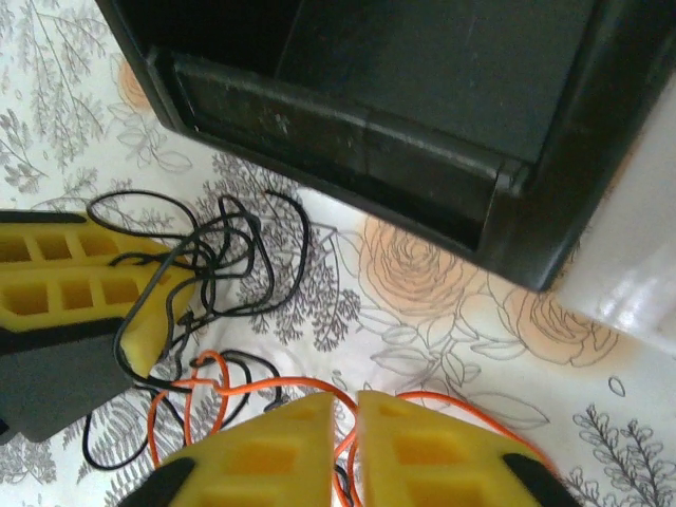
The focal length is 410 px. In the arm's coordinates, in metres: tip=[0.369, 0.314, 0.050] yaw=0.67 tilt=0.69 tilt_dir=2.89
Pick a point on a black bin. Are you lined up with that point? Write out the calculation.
Black bin: pixel (423, 95)
Where the gripper would land if lowered vertically: (396, 380)
Offset right in the picture ≈ 0.012 m
Offset up in the picture ≈ 0.085 m
Picture right, in the arm's axes = (cos(yaw), sin(yaw)) = (cos(0.67), sin(0.67)) = (0.784, 0.621)
Picture up, in the arm's axes = (-sin(yaw), cos(yaw)) = (-0.621, 0.784)
Move = offset right * picture right + offset up * picture up = 0.012 * (0.784, 0.621) + 0.085 * (-0.621, 0.784) = (-0.043, 0.074) m
New position = tip + move = (0.369, 0.314) + (-0.043, 0.074) = (0.326, 0.388) m
Distance to move = sqrt((-0.043)^2 + 0.074^2) = 0.086 m
Lined up (within 0.02 m)? 0.086 >= 0.02, so no
